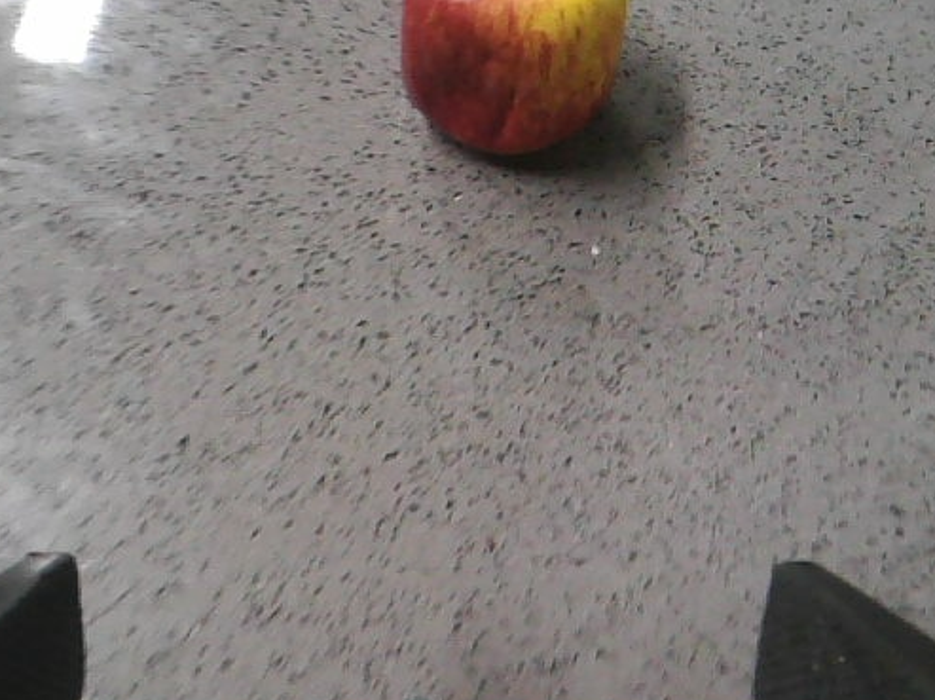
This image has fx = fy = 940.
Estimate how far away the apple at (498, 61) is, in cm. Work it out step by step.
Actual size ≈ 6.4 cm
Edge pixels: (401, 61), (619, 61)
Size in pixels = 619 - 401 = 218 px
Distance from the camera = focal length * actual size / size in pixels = 940 * 6.4 / 218 = 27.6 cm
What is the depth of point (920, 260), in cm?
30.4
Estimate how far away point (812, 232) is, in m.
0.30
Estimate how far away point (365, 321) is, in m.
0.28
